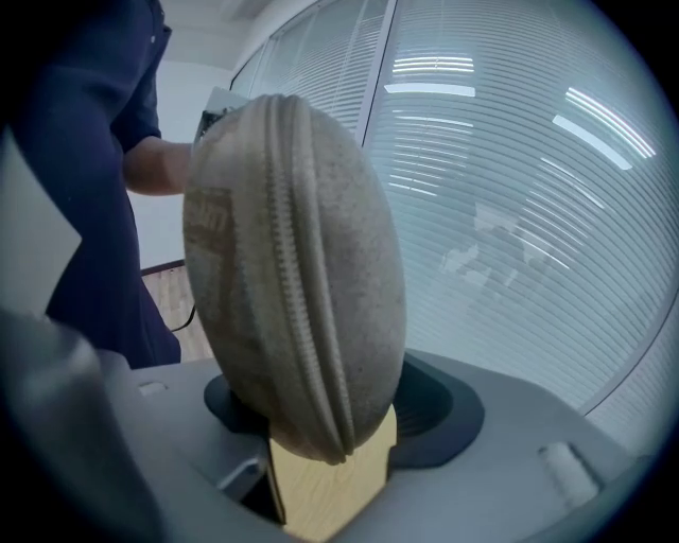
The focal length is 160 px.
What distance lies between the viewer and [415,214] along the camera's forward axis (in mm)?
380

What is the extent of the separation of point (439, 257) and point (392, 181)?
0.780 feet

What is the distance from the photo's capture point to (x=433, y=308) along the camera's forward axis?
0.402 metres

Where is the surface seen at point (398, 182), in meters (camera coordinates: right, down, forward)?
(0.154, -0.234, 0.385)

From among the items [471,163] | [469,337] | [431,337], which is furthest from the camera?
[431,337]

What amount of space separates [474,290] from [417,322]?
0.189 m

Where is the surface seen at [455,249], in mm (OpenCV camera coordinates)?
(276, -49, 336)

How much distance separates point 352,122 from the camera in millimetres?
406

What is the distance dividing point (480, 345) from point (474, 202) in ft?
1.201

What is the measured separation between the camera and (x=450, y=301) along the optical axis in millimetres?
368

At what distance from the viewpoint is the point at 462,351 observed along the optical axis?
1.188ft

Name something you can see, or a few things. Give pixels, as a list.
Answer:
- zipper (288, 264)

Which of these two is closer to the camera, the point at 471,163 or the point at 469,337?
the point at 471,163

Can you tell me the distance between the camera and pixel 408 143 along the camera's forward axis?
0.334 meters

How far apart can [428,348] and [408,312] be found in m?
0.134

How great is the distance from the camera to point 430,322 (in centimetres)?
41.5

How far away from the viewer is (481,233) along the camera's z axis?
289mm
